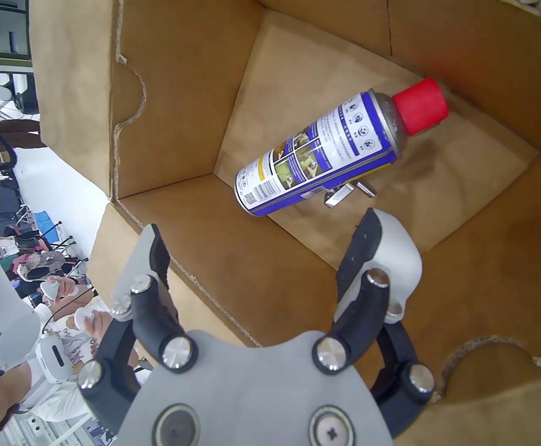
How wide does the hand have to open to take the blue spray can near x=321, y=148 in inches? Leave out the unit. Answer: 2.4
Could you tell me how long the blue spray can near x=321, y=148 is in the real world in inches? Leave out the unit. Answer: 7.7
